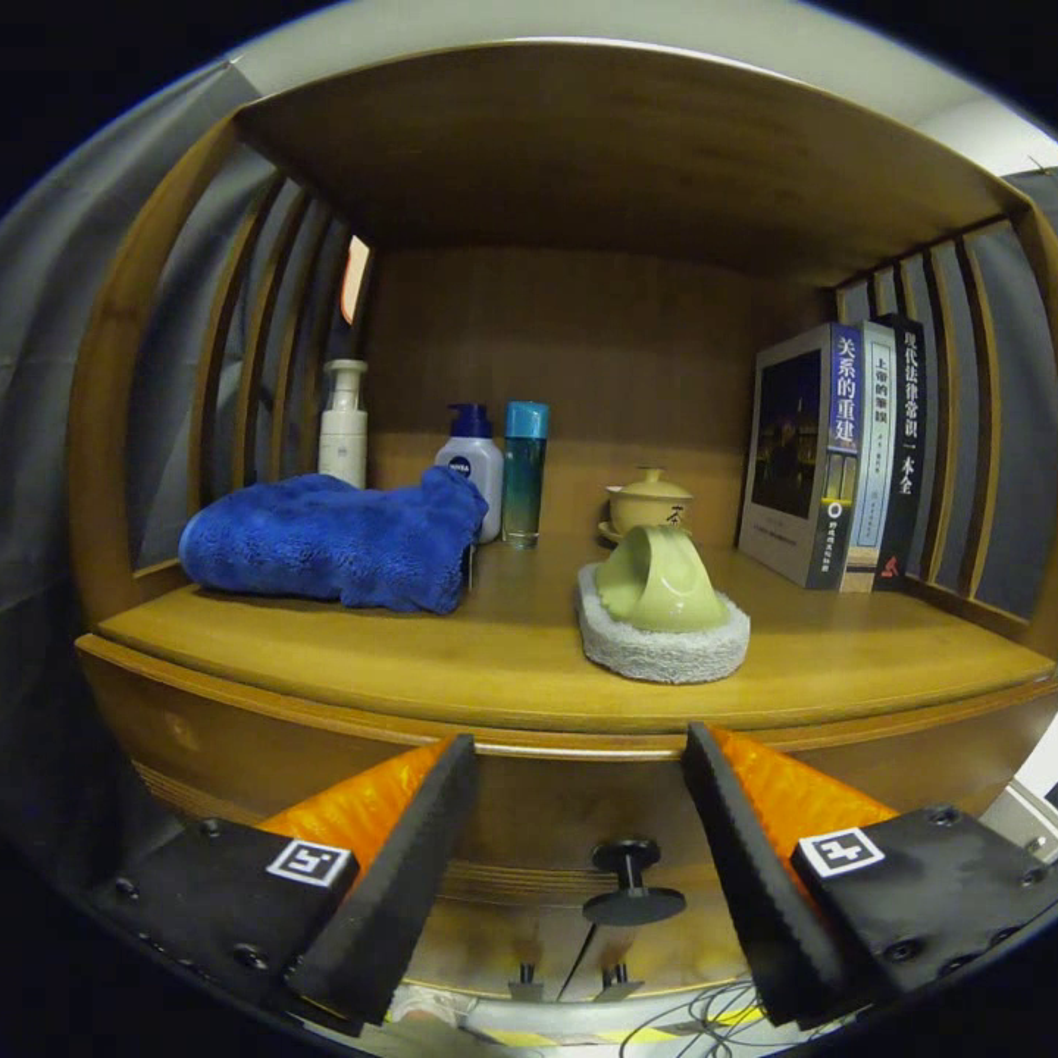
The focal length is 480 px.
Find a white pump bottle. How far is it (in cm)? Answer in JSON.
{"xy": [344, 420], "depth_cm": 37.1}
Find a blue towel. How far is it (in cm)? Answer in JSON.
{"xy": [310, 538], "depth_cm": 20.8}
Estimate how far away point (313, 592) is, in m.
0.22
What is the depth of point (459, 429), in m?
0.40
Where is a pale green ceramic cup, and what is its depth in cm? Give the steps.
Location: (651, 578)
Endpoints: (609, 610), (701, 564)
Size in the image = √((701 − 609)² + (610 − 564)²) = 103 px
True size ≈ 4.5 cm
Depth = focal length × true size ÷ size in the image = 480 × 4.5 ÷ 103 = 21.0 cm
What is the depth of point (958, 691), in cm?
16.4
